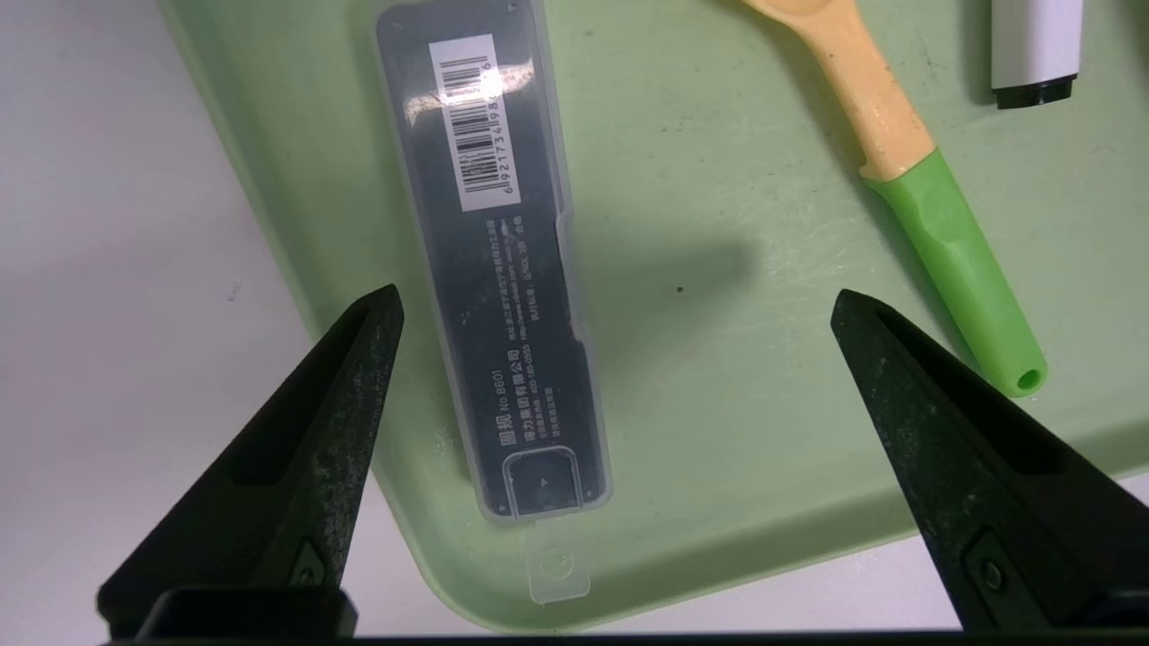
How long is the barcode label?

Maybe 1.3 inches.

